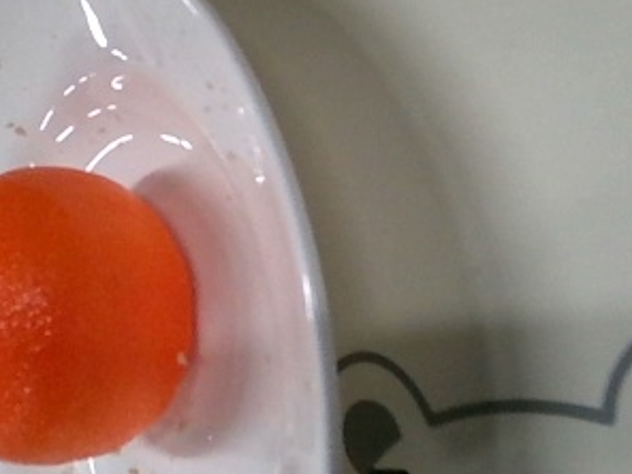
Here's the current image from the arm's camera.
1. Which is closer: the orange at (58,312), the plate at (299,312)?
the plate
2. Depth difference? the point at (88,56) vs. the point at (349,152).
0.043m
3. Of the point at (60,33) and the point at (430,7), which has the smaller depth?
the point at (430,7)
